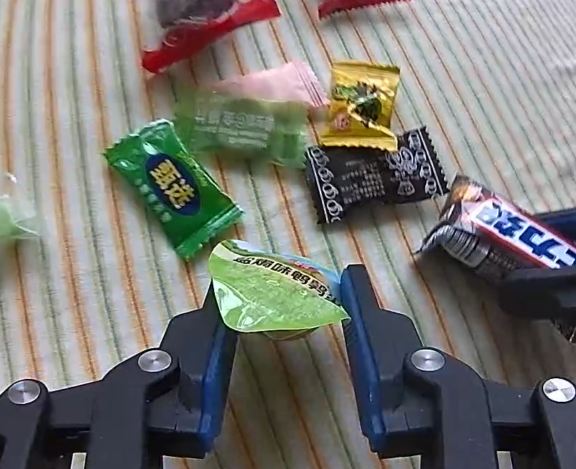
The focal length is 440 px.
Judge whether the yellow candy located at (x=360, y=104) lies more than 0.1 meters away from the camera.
yes
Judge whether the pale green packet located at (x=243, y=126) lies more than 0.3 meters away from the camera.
no
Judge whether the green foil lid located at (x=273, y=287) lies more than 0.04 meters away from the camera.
yes
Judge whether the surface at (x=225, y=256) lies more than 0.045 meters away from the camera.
yes
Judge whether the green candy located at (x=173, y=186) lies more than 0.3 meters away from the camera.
no
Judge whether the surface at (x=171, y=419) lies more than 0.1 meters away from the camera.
no
